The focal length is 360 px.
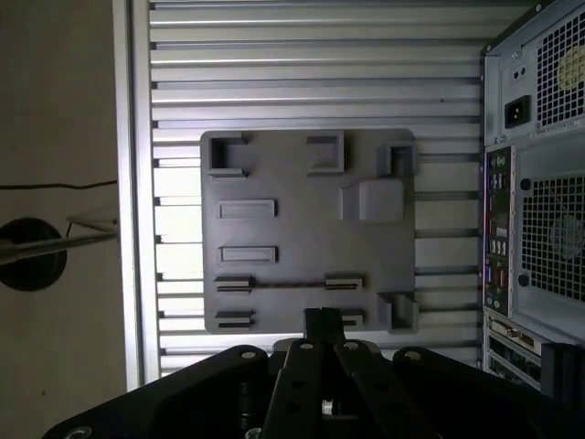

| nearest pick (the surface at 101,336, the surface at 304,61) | the surface at 304,61 |
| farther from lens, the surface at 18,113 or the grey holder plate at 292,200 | the surface at 18,113 |
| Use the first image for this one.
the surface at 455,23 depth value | 36.5 cm |
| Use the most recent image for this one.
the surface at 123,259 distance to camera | 37.2 cm |
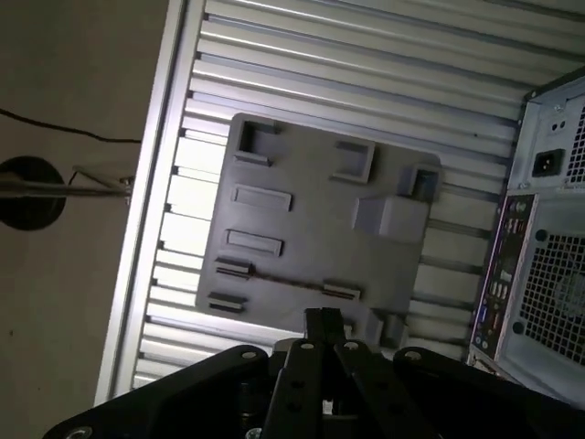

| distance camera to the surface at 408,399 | 8.6 cm |
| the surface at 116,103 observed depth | 112.8 cm |
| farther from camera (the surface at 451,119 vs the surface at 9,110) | the surface at 9,110 |
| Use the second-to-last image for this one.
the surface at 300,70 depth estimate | 36.7 cm |
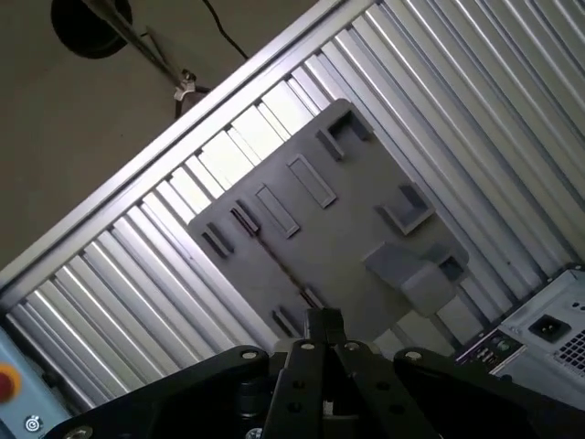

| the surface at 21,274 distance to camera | 36.9 cm |
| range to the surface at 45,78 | 109.3 cm |
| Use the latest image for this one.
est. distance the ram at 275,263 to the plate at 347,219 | 8.5 cm |
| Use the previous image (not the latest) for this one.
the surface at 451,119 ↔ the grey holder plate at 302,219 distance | 18.5 cm |
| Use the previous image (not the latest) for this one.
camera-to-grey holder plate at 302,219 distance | 36.5 cm |
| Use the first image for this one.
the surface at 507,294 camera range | 32.5 cm |
